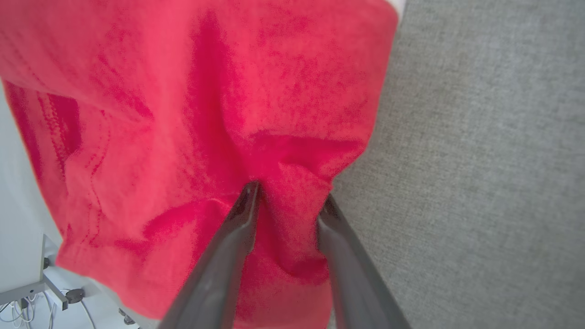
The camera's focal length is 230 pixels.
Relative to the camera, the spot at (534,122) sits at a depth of 7.7 centimeters.
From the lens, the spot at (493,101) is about 8.2 centimeters away.
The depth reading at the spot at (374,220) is 9.8 centimeters.
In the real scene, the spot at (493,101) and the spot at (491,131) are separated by 1.2 centimeters, point to point.
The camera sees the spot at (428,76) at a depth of 9.0 centimeters.
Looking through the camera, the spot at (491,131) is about 8.2 centimeters away.
